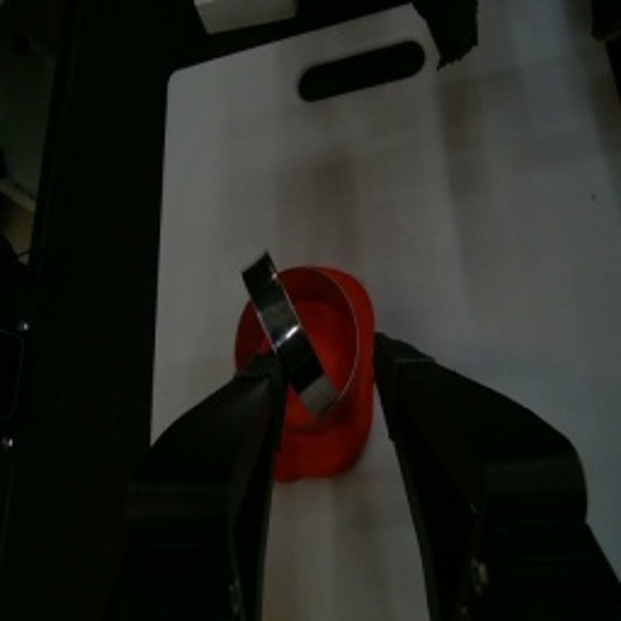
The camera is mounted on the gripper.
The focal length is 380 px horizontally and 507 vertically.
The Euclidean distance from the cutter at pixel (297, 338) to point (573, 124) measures 18.4 cm.
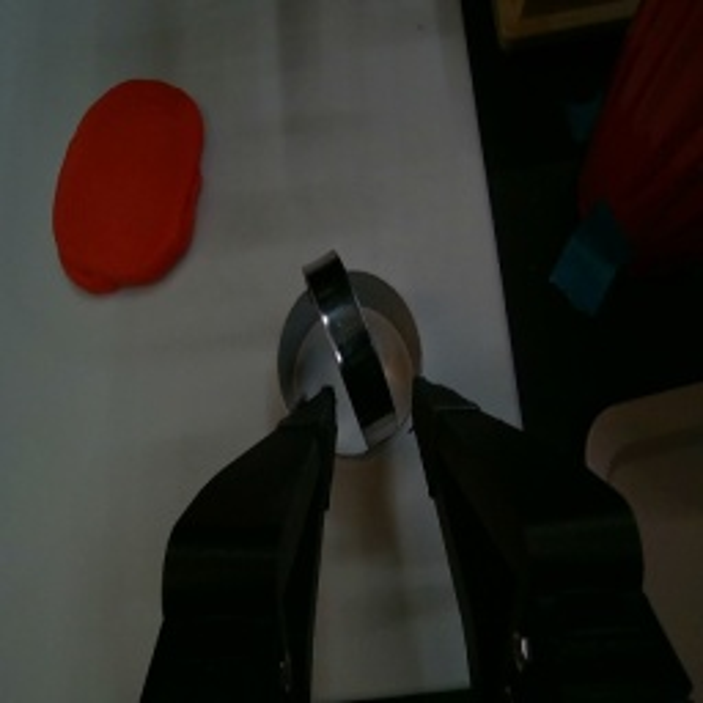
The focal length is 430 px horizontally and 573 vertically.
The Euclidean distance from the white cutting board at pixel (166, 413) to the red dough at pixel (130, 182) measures 8.8 cm.
